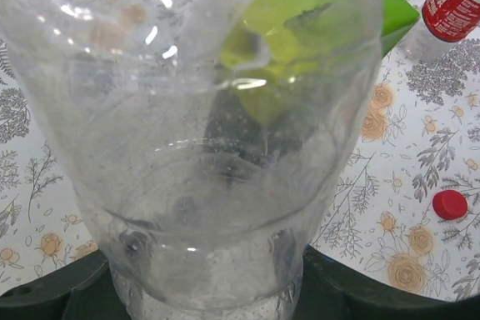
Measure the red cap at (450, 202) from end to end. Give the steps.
True size ~ 3.1 cm
Edge pixels: (450, 190), (450, 219)
Apparent size = 219 - 190 = 29 px
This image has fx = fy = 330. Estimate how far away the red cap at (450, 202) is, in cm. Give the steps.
Depth = focal length * true size / apparent size = 330 * 3.1 / 29 = 35.3 cm
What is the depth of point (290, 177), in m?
0.330
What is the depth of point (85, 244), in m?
0.303
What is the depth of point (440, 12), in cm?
34.9
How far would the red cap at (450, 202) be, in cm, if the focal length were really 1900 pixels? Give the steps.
Depth = focal length * true size / apparent size = 1900 * 3.1 / 29 = 203.1 cm
